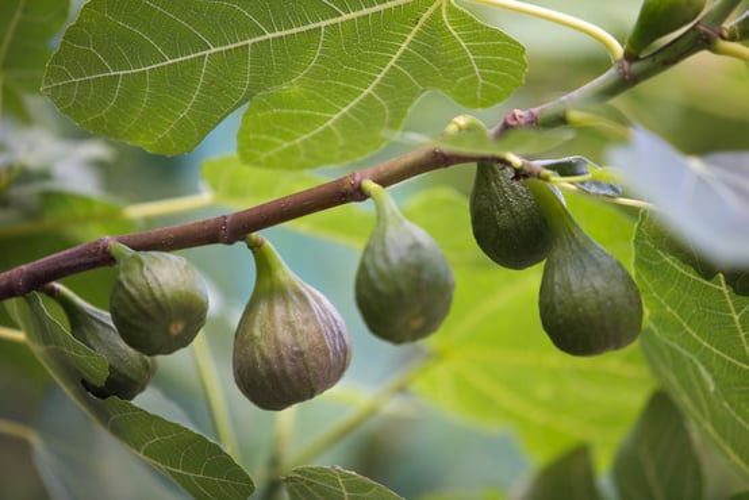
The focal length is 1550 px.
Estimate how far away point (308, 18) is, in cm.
50.9
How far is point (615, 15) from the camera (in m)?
0.923
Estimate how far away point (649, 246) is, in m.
0.515
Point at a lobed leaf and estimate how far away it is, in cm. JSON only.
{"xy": [519, 347], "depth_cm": 74.4}
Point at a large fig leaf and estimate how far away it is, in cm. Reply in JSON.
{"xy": [694, 193], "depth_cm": 39.4}
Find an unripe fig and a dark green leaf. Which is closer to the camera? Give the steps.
Unripe fig: pixel (287, 337), depth ≈ 48.4 cm
Dark green leaf: pixel (695, 339), depth ≈ 53.9 cm
Depths: 48.4 < 53.9
Closer to the camera: unripe fig
